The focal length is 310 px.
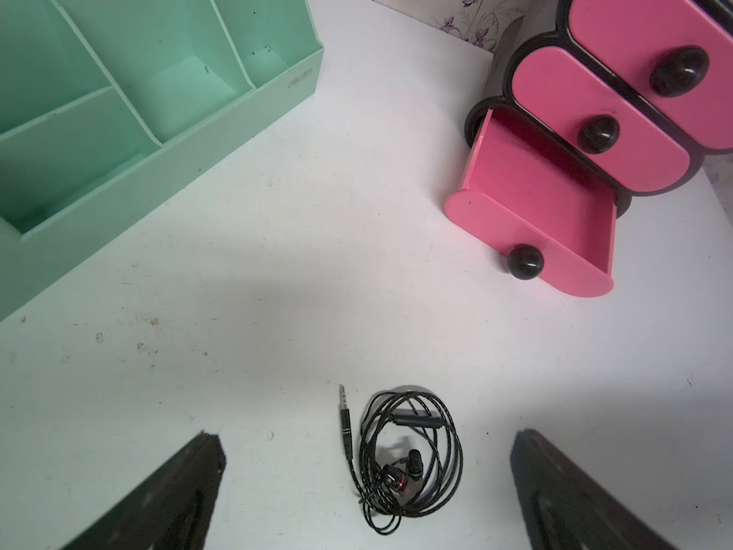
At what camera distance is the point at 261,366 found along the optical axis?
204mm

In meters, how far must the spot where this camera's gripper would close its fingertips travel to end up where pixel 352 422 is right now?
0.125

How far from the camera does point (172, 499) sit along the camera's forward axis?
2.84 inches

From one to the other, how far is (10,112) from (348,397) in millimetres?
243

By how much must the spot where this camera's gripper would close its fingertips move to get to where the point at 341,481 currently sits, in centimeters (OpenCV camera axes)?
(-1.7, 7.4, 10.2)

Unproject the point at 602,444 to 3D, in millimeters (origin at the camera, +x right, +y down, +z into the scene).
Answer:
(212, 142, 275)

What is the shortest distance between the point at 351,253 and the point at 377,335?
66 mm

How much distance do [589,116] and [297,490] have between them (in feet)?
1.178

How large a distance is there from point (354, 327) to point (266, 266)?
0.256ft

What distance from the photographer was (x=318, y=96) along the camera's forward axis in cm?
30.0

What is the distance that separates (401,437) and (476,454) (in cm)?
6.3

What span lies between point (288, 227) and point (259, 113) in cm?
8.8

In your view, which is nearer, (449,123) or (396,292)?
(396,292)

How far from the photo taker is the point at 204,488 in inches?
3.38

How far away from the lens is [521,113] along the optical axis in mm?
296

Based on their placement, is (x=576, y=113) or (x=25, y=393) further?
(x=576, y=113)

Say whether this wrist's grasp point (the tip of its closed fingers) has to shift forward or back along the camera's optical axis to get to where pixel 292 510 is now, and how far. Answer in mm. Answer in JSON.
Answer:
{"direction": "forward", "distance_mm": 88}

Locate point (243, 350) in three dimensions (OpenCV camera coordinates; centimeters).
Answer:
(-8.1, 4.6, 20.3)

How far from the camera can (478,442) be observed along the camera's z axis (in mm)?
237

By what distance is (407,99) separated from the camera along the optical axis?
1.133 feet

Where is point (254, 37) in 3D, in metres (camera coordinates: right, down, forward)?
(-0.100, -0.200, 0.275)

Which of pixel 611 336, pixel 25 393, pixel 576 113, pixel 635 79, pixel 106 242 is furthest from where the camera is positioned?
pixel 611 336

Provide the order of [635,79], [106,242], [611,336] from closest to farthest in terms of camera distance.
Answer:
[106,242], [635,79], [611,336]

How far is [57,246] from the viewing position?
0.166 meters

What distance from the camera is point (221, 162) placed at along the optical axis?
0.241 meters

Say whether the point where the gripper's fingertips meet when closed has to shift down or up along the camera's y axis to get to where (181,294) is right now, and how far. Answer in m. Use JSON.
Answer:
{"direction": "up", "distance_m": 0.038}
